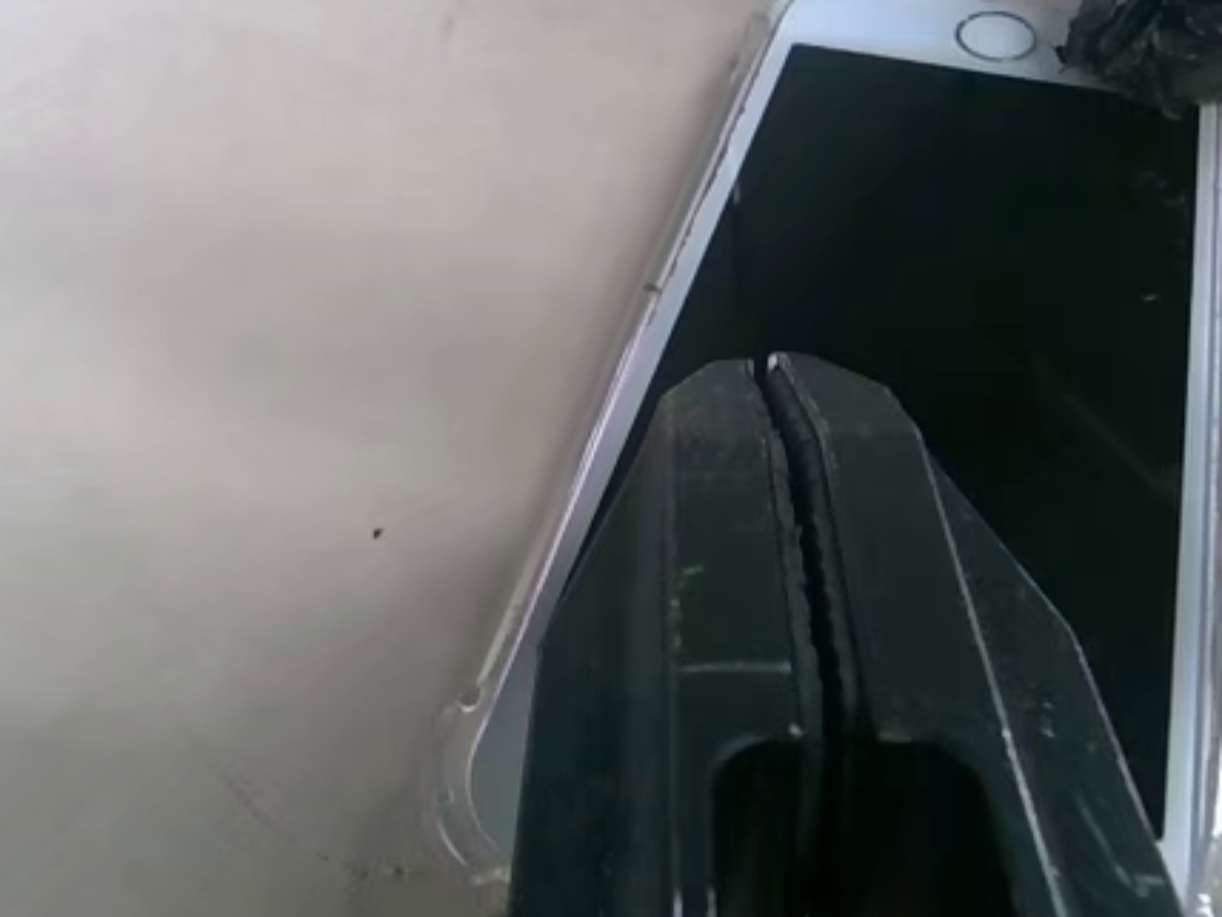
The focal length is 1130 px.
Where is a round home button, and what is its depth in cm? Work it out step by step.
Position in the image: (995, 35)
Edges: (955, 37), (1034, 37)
Size in the image = 1034 − 955 = 79 px
True size ≈ 1.1 cm
Depth = focal length × true size / size in the image = 1130 × 1.1 / 79 = 15.7 cm
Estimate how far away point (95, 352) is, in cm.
11.9
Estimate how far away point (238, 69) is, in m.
0.149
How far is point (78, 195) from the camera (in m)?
0.133
